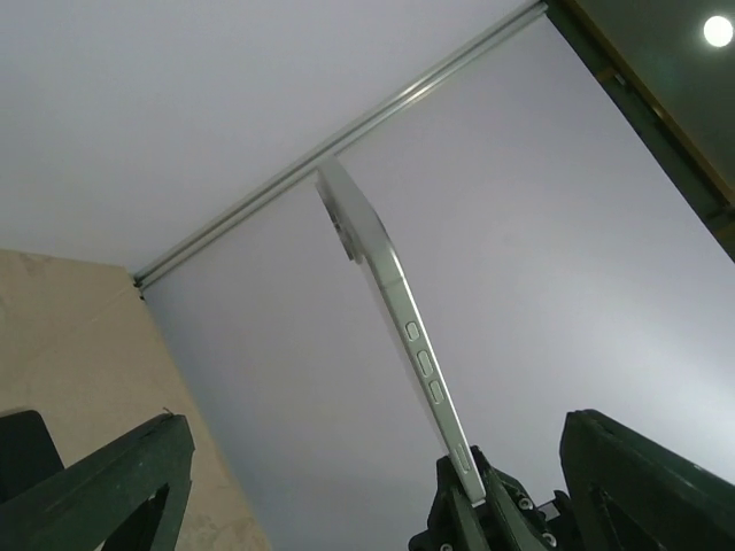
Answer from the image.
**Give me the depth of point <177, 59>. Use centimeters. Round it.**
51

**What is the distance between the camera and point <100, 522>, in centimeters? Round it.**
6

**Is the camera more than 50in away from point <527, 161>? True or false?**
false

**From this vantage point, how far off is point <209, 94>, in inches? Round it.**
23

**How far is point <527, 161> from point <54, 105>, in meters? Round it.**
0.72

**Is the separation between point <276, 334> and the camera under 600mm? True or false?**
false

